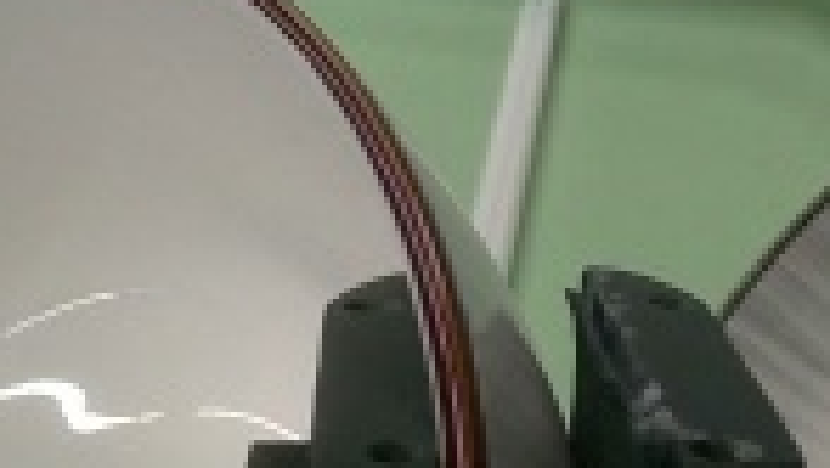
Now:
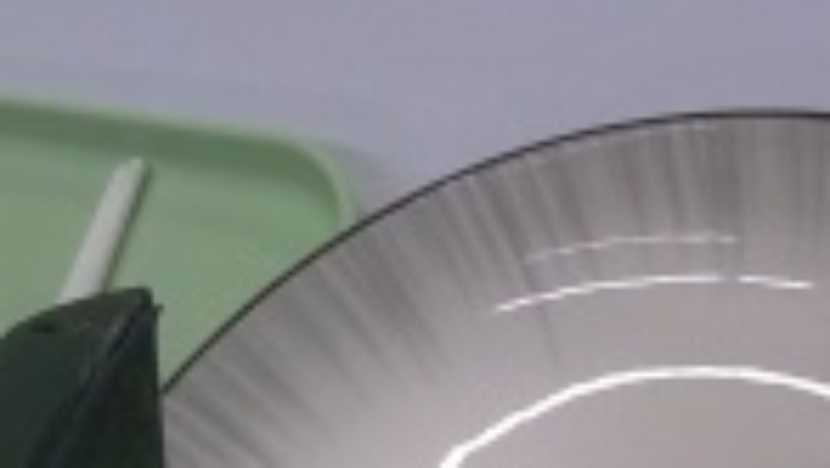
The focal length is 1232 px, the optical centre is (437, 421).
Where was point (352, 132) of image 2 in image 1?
out of view
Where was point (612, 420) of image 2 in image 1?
out of view
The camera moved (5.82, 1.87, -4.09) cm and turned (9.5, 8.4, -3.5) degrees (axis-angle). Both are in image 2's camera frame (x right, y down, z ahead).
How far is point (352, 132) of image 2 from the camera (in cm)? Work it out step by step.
In image 1: out of view, so can't triangulate
Depth by eye ≈ 26.3 cm
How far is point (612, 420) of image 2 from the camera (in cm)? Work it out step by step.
In image 1: out of view, so can't triangulate
Depth by eye ≈ 19.6 cm
